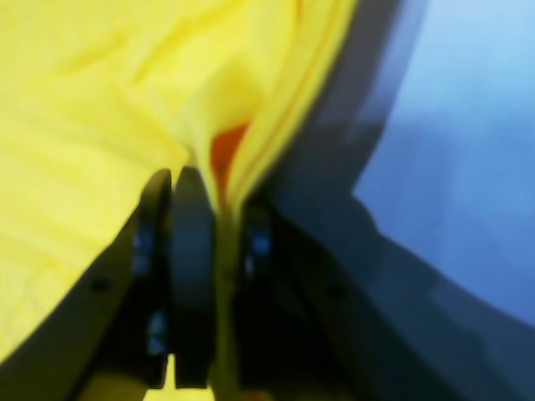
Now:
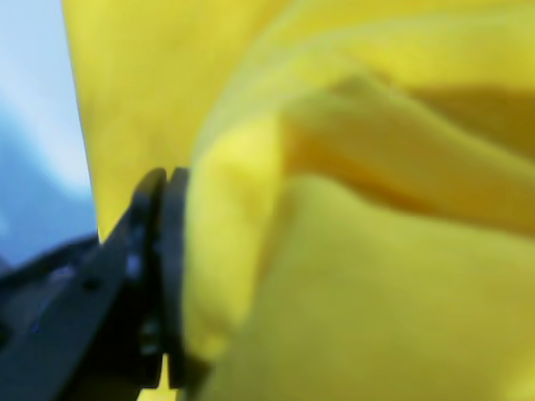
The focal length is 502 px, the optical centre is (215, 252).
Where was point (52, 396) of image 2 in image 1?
on the gripper
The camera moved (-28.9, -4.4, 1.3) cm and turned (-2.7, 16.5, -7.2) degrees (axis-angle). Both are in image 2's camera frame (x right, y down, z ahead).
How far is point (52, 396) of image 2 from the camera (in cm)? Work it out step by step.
Match in image 1: it moves with the camera, so can't triangulate
Depth ≈ 6.2 cm
